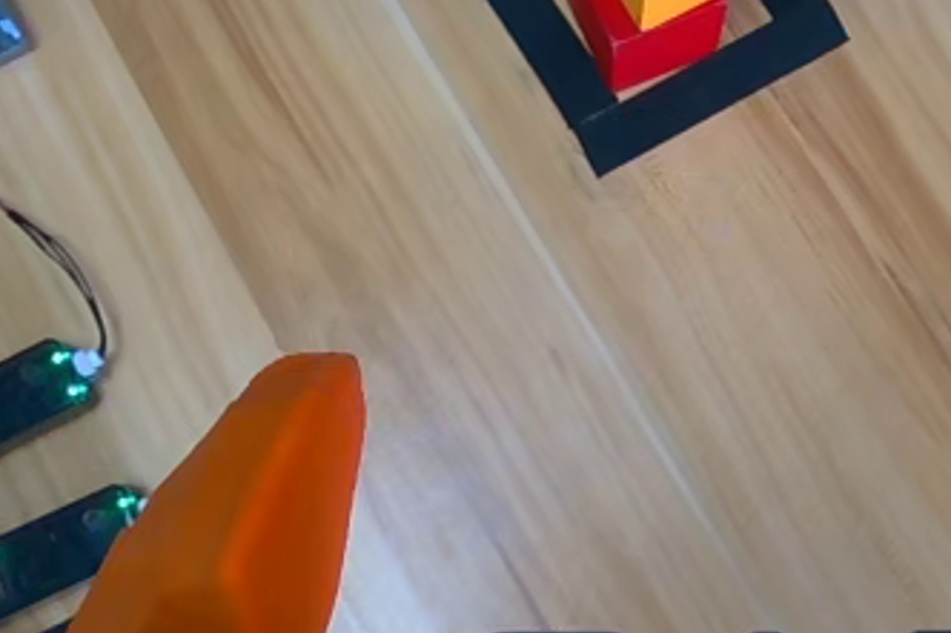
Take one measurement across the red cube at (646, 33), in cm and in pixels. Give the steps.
Actual span ≈ 4.9 cm
Edge pixels: (568, 2), (704, 56)
Apparent span = √((704 - 568)² + (56 - 2)²) = 146 px
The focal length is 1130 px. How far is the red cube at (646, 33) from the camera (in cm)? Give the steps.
Distance from the camera = focal length · actual span / apparent span = 1130 · 4.9 / 146 = 37.9 cm
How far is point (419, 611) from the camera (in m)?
0.35
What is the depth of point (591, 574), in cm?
35.7
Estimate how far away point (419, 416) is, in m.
0.36
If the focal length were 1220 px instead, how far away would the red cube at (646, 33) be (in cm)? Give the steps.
Distance from the camera = focal length · actual span / apparent span = 1220 · 4.9 / 146 = 40.9 cm
